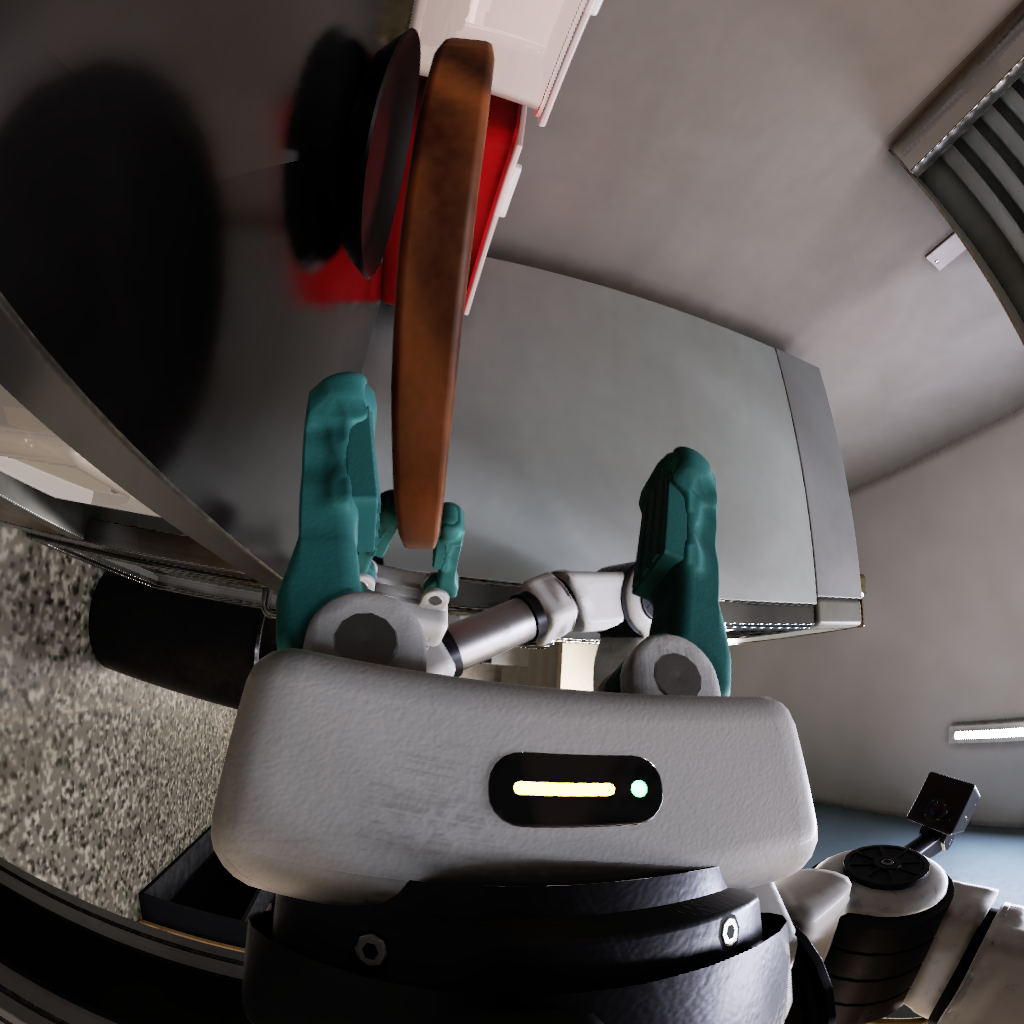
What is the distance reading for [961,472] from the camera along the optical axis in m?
1.299

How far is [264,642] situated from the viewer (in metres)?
1.384

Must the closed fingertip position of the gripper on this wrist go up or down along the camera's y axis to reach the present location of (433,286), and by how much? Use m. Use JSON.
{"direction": "up", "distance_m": 0.037}

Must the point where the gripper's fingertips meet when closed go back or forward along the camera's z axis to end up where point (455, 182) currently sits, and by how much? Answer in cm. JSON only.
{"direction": "back", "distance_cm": 2.6}

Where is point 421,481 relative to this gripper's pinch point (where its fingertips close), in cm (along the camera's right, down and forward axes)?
(-3.1, 0.9, 3.3)

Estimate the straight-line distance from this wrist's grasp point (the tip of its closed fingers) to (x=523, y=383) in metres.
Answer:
0.667

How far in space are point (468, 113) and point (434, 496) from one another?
0.119 meters

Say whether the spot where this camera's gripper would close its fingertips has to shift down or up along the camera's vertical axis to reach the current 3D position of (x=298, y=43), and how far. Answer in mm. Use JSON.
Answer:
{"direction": "up", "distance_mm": 194}

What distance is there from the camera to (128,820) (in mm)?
995

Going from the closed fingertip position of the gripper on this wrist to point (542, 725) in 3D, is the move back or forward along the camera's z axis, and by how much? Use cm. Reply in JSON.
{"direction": "back", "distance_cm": 7.5}

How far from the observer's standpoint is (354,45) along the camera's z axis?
0.607 ft

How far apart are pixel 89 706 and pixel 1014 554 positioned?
3059 mm

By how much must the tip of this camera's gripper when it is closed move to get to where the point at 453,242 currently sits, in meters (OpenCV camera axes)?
(-0.016, -0.046, -0.021)

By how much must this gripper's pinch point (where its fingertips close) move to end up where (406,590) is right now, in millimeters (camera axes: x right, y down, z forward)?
(-73, 72, 193)

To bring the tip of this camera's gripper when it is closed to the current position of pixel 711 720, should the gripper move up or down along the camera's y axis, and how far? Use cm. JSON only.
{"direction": "down", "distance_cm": 4.4}

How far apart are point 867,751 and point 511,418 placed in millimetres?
2137

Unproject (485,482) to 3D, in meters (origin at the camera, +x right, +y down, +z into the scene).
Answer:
(-0.039, -0.043, 0.691)

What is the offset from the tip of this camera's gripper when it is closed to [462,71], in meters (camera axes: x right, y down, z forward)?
(-0.015, -0.101, -0.032)

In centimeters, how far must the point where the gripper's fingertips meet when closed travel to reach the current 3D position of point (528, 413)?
63.9

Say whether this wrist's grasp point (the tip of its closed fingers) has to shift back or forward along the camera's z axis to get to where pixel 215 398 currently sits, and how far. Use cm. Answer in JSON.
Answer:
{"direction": "forward", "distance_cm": 5.8}
